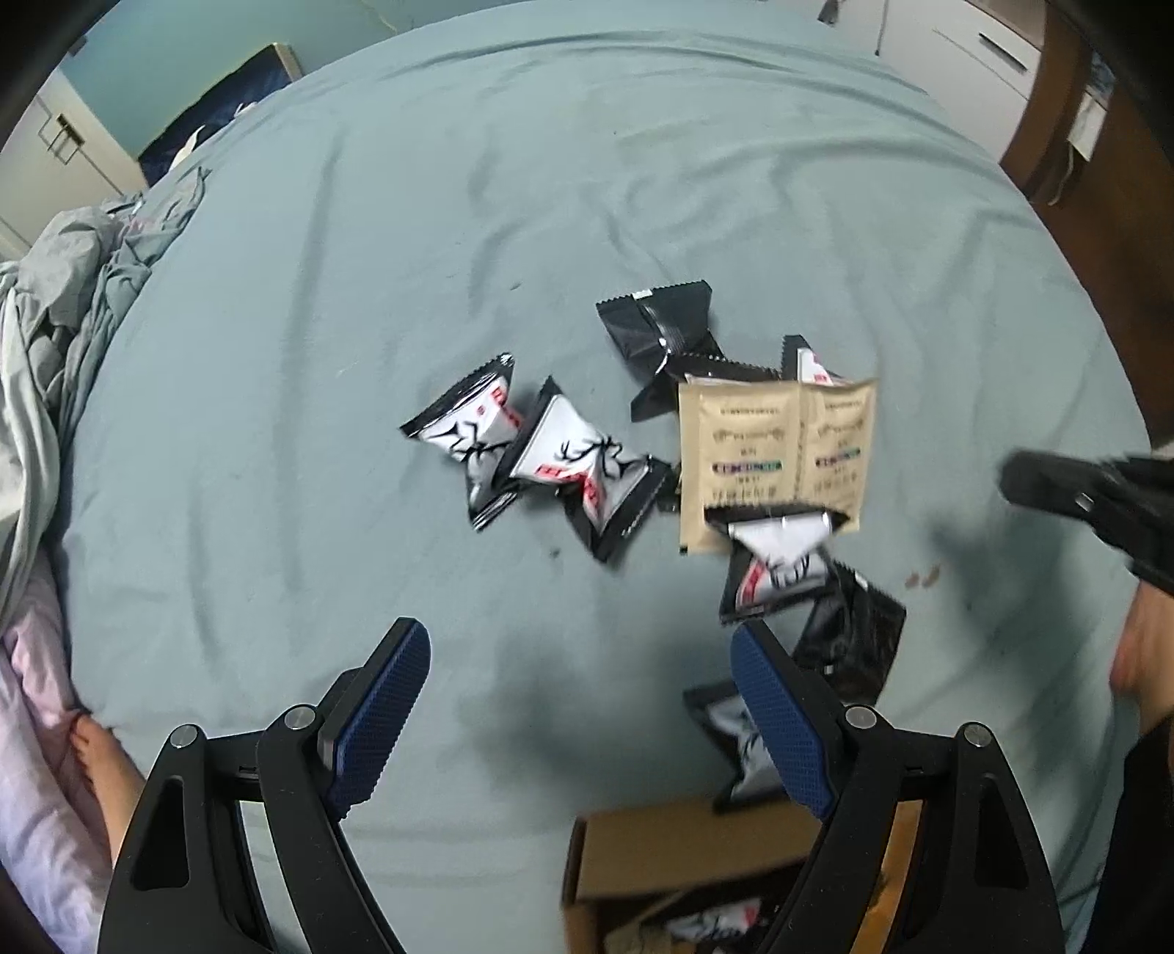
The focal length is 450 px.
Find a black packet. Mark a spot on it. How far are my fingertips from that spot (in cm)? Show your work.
Where the fingertips would meet: pixel (581, 614), depth ≈ 13.1 cm
Black packet: pixel (609, 488), depth ≈ 18.1 cm
Ahead = object depth − fingertip depth = 18.1 − 13.1 = 5.0 cm
Right of the fingertips ≈ 1.1 cm
Down from the fingertips ≈ -3.8 cm
Distance = √(ahead² + right² + down²) = √(5.0² + 1.1² + (-3.8)²) = 6.4 cm
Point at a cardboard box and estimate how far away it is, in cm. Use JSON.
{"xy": [633, 862], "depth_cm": 12.1}
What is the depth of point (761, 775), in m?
0.15
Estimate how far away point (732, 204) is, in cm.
23.4
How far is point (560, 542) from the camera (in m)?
0.19
